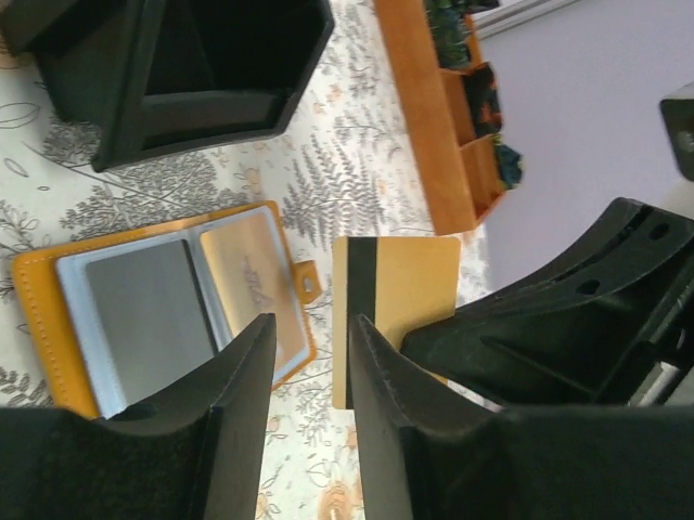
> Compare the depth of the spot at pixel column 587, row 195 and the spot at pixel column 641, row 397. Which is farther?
The spot at pixel column 587, row 195.
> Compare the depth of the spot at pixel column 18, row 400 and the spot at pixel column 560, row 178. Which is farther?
The spot at pixel column 560, row 178.
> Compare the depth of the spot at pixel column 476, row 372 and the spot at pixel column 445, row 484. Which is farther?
The spot at pixel column 476, row 372.
